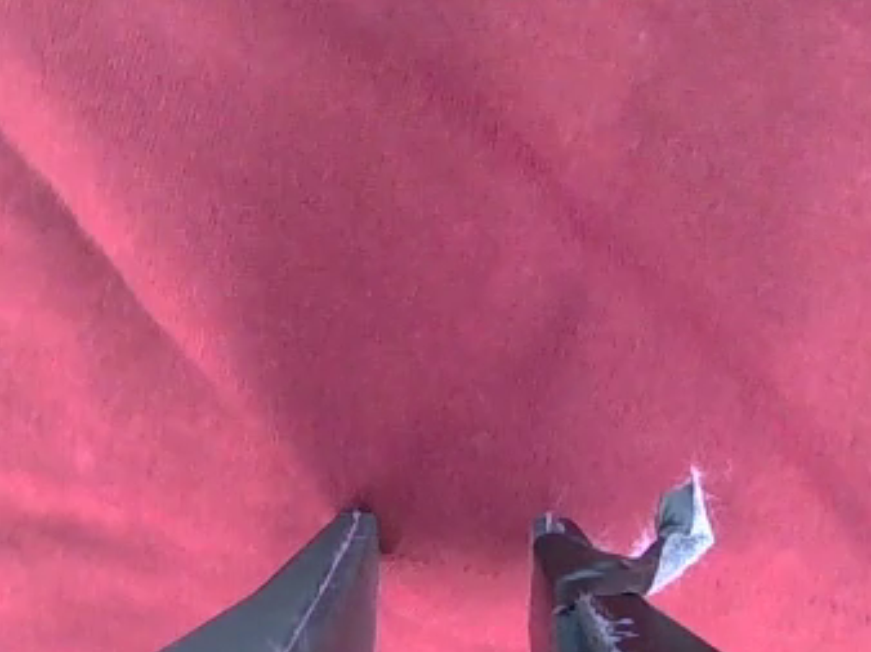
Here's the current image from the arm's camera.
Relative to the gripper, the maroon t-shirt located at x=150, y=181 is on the left.
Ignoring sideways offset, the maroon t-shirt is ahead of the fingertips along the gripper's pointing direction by 4.2cm.
